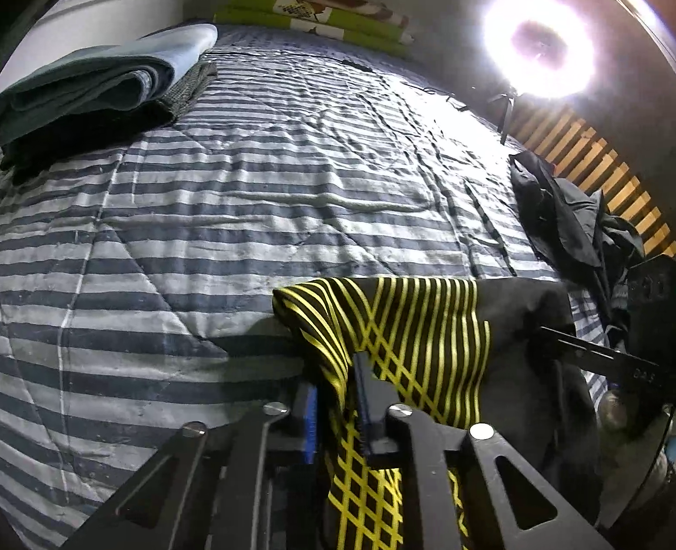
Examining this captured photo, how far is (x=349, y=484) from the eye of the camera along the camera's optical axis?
8.7 cm

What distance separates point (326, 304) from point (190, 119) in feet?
0.781

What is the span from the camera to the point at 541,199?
0.297m

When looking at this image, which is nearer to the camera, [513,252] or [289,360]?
[289,360]

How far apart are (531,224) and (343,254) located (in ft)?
1.016

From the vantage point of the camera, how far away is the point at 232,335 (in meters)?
0.126

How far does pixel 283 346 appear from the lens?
5.19 inches

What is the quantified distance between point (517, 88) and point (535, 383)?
0.743 m

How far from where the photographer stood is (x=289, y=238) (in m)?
0.171

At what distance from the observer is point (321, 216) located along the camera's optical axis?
0.189m

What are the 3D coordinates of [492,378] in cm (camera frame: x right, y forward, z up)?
(10.6, 15.1, -6.9)

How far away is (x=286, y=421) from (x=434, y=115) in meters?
0.567

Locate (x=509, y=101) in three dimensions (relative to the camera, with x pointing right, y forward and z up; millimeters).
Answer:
(466, 503, 481)

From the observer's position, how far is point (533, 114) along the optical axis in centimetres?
66.1

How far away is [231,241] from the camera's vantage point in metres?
0.155

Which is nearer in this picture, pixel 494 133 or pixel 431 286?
pixel 431 286

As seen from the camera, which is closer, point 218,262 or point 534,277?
point 218,262
